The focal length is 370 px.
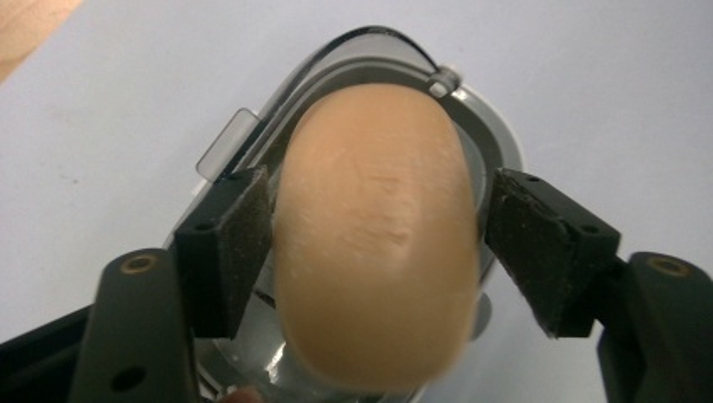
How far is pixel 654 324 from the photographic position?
0.180 ft

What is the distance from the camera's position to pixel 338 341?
8.2 cm

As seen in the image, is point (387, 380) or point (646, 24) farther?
point (646, 24)

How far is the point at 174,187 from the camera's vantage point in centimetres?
15.9

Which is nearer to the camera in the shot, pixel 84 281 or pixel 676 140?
pixel 84 281

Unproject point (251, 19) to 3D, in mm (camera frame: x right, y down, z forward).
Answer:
(-50, -87, 173)

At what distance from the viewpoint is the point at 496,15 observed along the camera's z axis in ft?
0.589

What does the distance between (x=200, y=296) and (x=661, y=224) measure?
20.0cm

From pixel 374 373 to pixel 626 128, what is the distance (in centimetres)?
17.4

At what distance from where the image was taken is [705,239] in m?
0.171

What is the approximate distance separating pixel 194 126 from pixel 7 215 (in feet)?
0.280

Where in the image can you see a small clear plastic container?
(496, 143)

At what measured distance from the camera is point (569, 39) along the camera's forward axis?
0.179m

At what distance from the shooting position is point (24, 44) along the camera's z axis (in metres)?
0.169

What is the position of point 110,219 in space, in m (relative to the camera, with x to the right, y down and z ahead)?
(-0.106, 0.007, 0.156)

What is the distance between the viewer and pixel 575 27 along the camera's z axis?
18.0 centimetres

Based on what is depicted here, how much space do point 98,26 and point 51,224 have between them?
0.093 metres

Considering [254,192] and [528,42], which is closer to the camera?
[254,192]
